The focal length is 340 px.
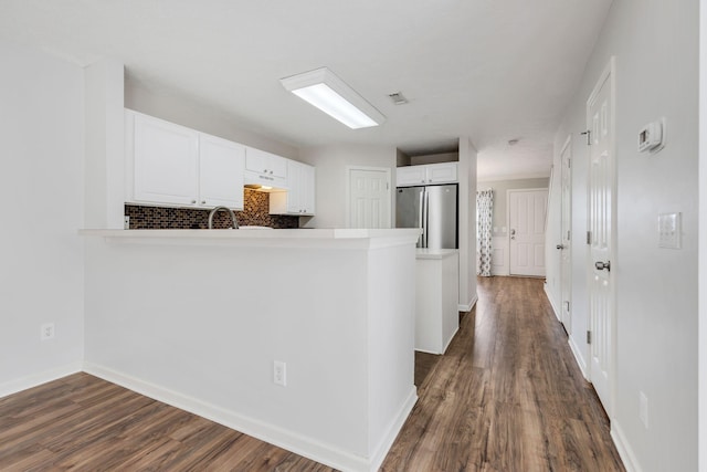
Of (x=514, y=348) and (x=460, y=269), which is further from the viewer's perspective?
(x=460, y=269)

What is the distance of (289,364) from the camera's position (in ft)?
5.52

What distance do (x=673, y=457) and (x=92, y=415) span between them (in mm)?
2722

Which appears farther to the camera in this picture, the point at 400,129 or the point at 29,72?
the point at 400,129

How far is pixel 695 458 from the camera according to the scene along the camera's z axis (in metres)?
0.97

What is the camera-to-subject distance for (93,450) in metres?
1.68

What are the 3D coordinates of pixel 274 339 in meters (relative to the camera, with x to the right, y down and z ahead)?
(-0.40, 0.52, 1.73)

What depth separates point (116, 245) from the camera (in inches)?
94.7

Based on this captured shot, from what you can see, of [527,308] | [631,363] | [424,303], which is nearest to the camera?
[631,363]

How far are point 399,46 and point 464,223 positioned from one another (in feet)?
9.57

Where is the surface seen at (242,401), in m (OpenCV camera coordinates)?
(-0.60, 0.89, 1.84)

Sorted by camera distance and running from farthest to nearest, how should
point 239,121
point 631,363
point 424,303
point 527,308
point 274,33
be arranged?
point 527,308 → point 239,121 → point 424,303 → point 274,33 → point 631,363

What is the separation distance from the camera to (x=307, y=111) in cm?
361

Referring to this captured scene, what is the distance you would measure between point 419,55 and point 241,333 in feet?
7.19

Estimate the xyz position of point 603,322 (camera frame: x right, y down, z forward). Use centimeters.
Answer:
(151, 52, 206)

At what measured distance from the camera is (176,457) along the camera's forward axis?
162 centimetres

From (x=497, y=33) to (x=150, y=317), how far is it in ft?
9.39

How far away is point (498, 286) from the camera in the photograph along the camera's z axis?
263 inches

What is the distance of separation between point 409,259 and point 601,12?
5.88 ft

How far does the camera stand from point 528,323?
3.99 metres

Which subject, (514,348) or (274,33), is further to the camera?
(514,348)

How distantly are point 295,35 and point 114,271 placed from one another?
2039 mm

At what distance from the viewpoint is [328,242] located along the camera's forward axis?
1.53 meters
